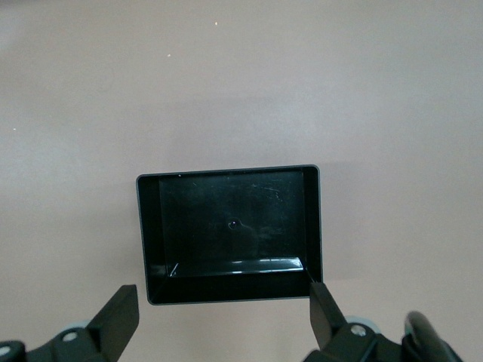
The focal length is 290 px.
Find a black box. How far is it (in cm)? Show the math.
Position in the image: (226, 286)
Opposite edges: (142, 240), (320, 230)
Span in the image = √((320 − 142)² + (240 − 230)²) = 178 px
Physical span ≈ 32.2 cm
Distance = focal length × physical span / span in the image = 290 × 32.2 / 178 = 52.5 cm
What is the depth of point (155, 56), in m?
0.587
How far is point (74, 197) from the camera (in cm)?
62.3
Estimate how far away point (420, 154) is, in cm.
59.3
